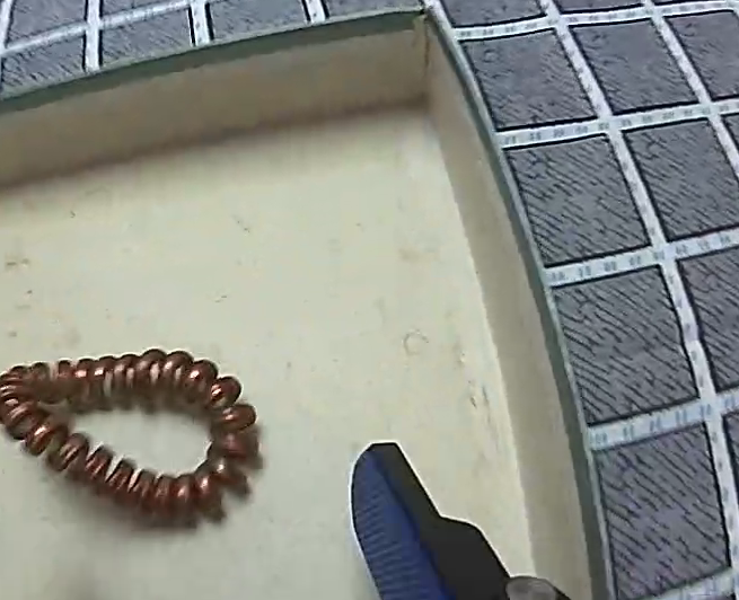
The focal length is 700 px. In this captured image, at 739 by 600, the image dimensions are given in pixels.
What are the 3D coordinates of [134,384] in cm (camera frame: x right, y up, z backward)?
(-5.6, -2.1, -16.0)

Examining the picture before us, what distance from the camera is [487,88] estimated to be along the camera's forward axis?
20.4 cm

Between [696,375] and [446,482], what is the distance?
0.072m

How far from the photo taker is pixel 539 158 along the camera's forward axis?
0.634 feet

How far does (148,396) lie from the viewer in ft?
0.537

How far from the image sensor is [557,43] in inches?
8.30

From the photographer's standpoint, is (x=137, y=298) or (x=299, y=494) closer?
(x=299, y=494)

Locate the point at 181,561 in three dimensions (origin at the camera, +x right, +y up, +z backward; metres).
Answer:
(-0.040, -0.060, -0.147)

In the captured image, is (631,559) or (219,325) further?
(219,325)

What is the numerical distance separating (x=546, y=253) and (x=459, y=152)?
35 mm

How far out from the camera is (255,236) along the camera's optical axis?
183mm

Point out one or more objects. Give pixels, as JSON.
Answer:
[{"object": "brown beaded bracelet", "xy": [130, 435]}]

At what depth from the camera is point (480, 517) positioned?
15.3 centimetres

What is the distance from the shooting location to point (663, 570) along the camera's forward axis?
14.7 centimetres

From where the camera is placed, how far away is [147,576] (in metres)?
0.145

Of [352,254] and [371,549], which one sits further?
[352,254]

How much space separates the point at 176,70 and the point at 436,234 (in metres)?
0.081

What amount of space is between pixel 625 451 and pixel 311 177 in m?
0.110
